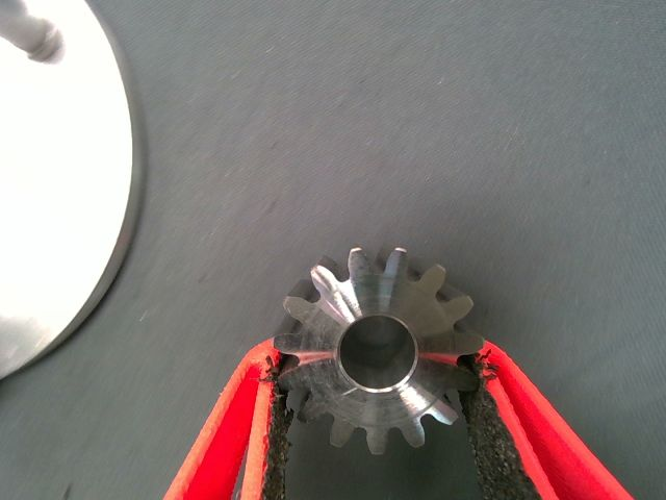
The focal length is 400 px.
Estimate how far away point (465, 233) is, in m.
0.112
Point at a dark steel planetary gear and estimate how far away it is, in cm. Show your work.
Pixel: (357, 370)
Edge pixels: (311, 272), (445, 423)
Size in pixels = sqrt((445 - 311)^2 + (423 - 272)^2) = 202 px
Actual size: about 4.1 cm
Distance from the camera = focal length * actual size / size in pixels = 400 * 4.1 / 202 = 8.1 cm
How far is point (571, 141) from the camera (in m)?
0.110
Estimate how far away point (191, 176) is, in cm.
11.3
